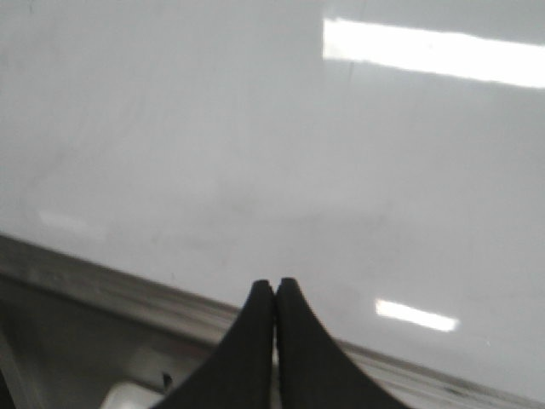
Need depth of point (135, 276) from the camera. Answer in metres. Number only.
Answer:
0.206
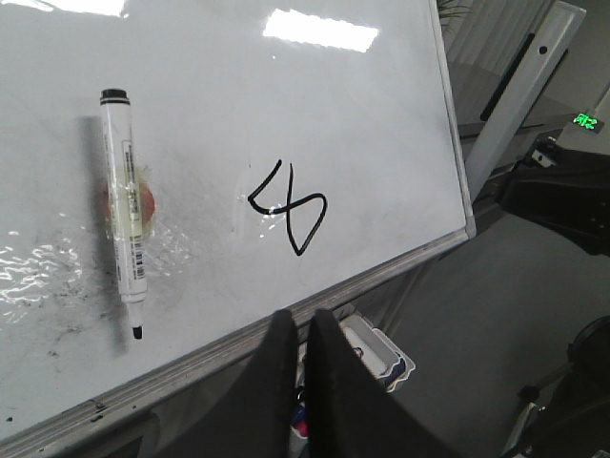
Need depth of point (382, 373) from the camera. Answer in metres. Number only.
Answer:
0.608
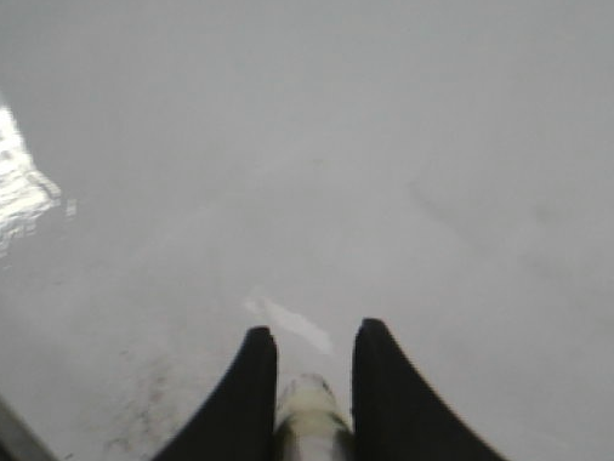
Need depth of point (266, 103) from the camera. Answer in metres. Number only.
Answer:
0.381
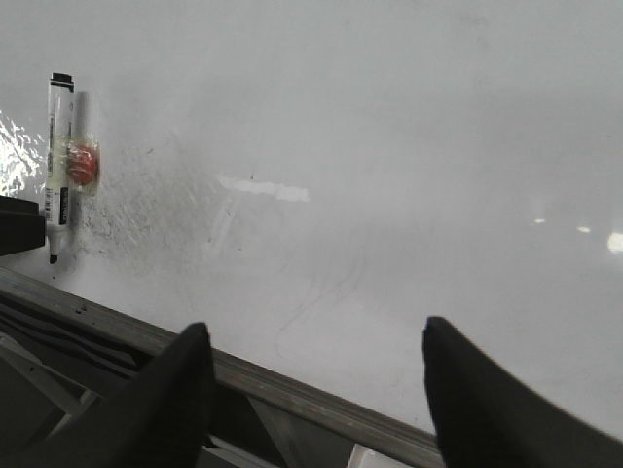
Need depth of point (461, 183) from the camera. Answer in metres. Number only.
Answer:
0.231
